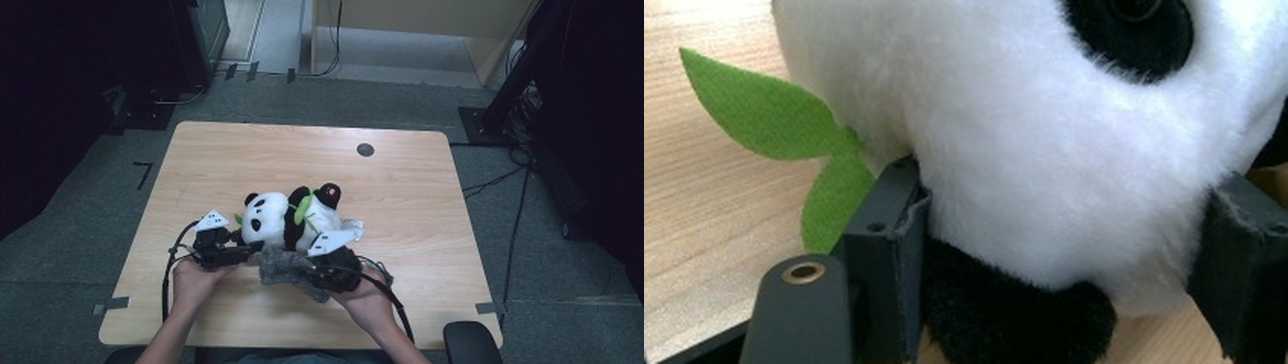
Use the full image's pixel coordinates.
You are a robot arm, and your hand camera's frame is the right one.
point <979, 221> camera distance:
9.2 centimeters
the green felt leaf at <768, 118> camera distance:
11.9 centimeters
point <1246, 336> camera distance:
6.9 centimeters
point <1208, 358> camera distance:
14.3 centimeters
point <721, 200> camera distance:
13.6 centimeters
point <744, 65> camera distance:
16.3 centimeters
